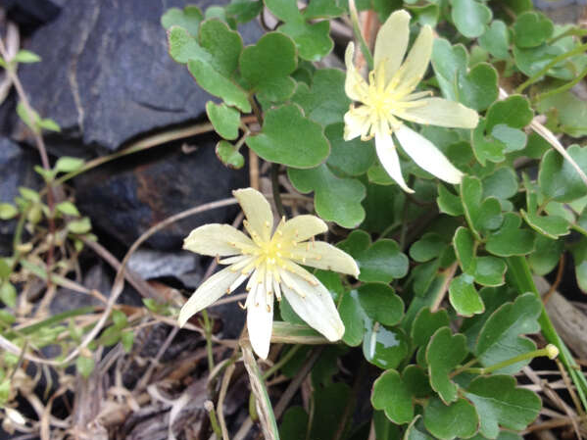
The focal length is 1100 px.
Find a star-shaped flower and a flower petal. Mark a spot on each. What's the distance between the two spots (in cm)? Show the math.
Star-shaped flower: at (402, 102), depth ~ 19.0 cm
Flower petal: at (441, 113), depth ~ 18.7 cm
Offset in the image plane ~ 0.7 cm
Depth offset = 19.0 - 18.7 = 0.3 cm
Straight-line distance = sqrt(offset in the image plane**2 + depth offset**2) = sqrt(0.7**2 + 0.3**2) = 0.8 cm
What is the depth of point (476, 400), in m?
0.18
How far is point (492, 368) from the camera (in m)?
0.18
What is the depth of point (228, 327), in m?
0.22
